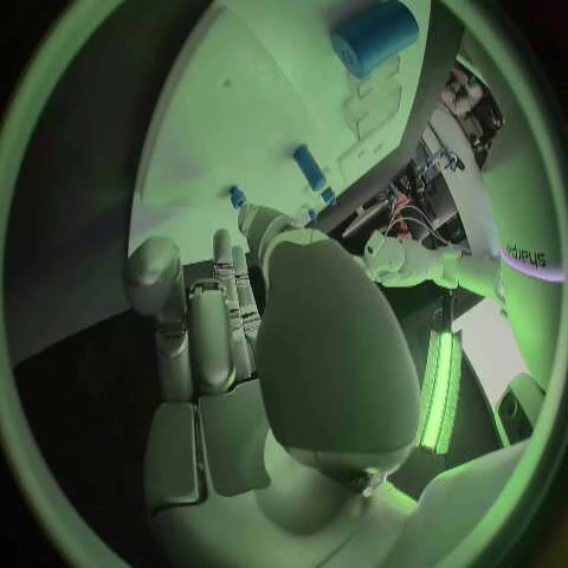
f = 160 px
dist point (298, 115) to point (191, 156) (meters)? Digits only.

0.094

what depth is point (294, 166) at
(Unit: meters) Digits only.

0.170

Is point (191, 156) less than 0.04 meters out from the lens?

No.

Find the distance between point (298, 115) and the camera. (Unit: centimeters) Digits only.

11.0

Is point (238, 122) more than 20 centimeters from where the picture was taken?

No.

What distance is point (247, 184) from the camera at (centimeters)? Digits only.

15.2

